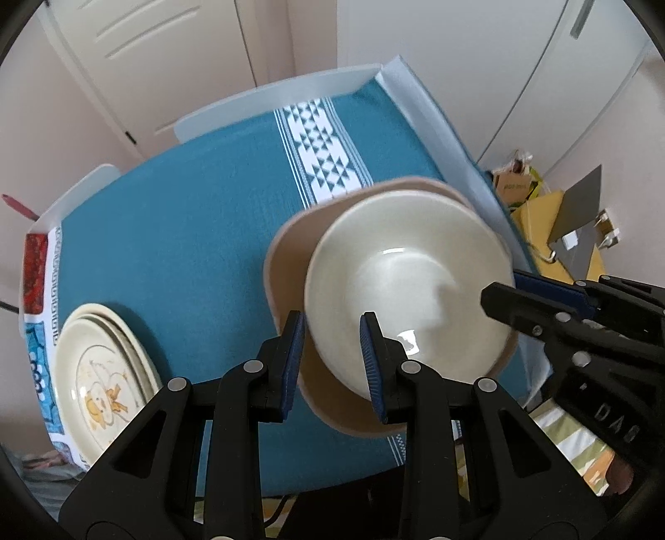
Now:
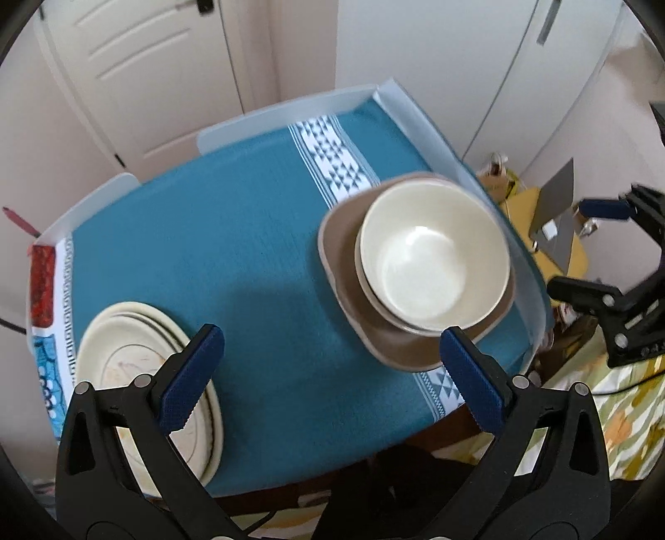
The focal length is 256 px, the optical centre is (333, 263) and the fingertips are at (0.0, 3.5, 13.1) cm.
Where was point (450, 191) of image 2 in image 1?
[440, 205]
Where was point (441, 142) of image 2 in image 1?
[450, 136]
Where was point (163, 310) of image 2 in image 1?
[125, 312]
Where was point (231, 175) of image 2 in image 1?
[206, 166]
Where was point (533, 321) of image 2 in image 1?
[535, 365]
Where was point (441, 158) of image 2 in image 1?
[449, 154]
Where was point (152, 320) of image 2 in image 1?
[111, 324]
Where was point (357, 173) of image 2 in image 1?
[346, 169]
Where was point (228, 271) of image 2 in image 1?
[189, 274]
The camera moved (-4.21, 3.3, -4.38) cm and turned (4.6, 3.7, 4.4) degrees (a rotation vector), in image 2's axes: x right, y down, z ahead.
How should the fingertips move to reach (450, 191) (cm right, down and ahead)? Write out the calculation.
Same point in image 1: (440, 205)
Lens distortion: too large to triangulate
Depth ≈ 21.8 cm
Right of the camera ≈ 11.1 cm
Down from the camera ≈ -6.9 cm
From the fingertips = (right, down, depth) − fingertips = (11.1, -6.9, 21.8) − (0.0, 3.5, 13.1) = (11.1, -10.4, 8.7) cm
Between the fingers? no
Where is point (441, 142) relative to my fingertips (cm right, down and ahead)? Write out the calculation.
Same point in image 1: (450, 136)
Lens distortion: too large to triangulate
Depth ≈ 26.4 cm
Right of the camera ≈ 13.0 cm
Down from the camera ≈ -14.6 cm
From the fingertips = (right, down, depth) − fingertips = (13.0, -14.6, 26.4) − (0.0, 3.5, 13.1) = (13.0, -18.1, 13.3) cm
Between the fingers? no
